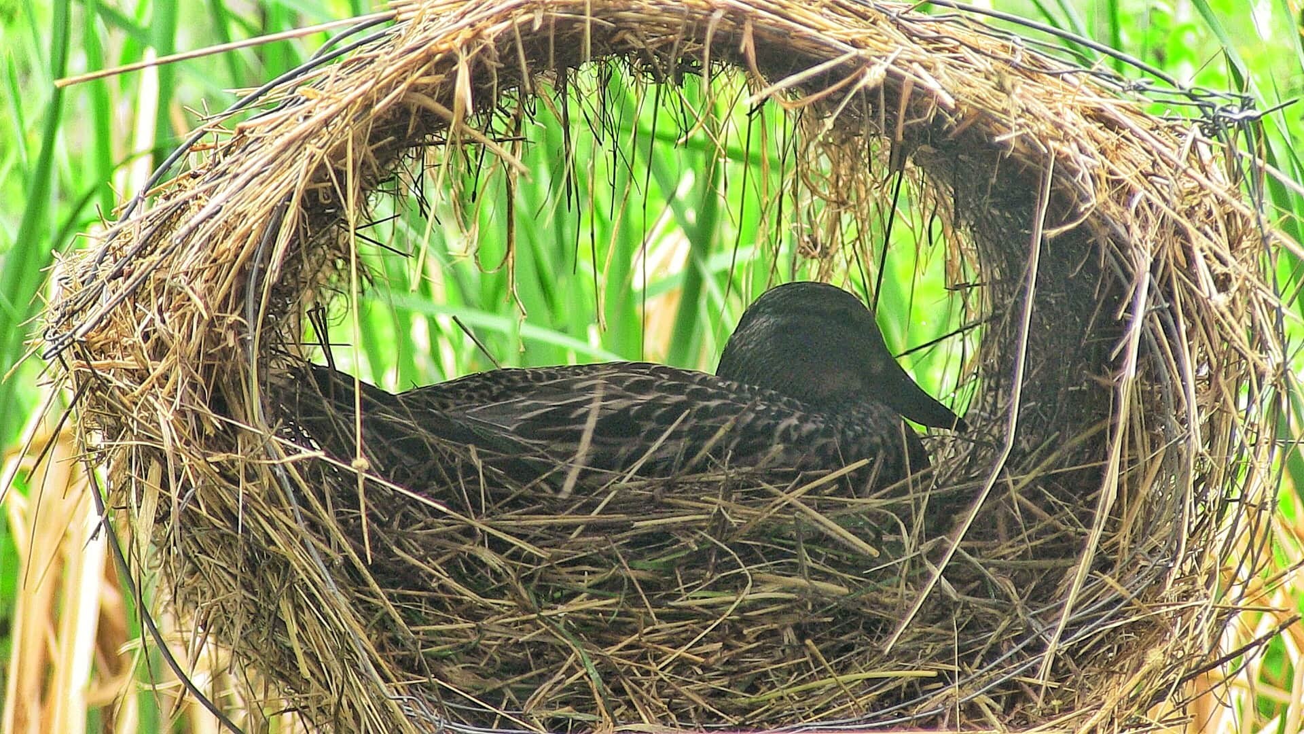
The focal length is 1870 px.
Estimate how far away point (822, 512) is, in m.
0.979
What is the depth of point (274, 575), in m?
0.857
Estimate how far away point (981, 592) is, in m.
0.940
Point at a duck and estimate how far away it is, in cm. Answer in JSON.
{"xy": [647, 412], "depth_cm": 101.7}
